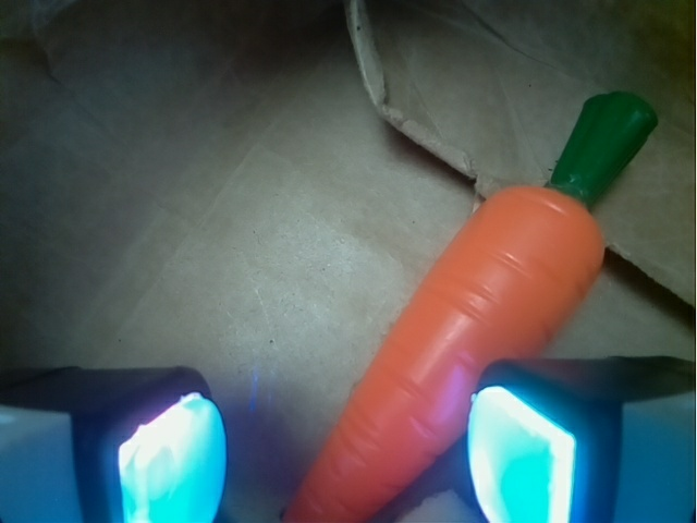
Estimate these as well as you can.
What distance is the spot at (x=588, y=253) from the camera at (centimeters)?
6.6 cm

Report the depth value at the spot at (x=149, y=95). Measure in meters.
0.091 m

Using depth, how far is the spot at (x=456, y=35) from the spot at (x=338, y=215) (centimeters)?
6.8 cm

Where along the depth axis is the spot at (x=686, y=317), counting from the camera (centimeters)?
8.1 cm

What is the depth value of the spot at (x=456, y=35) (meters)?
0.104 m

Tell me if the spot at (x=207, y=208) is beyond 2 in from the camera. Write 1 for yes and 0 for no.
1

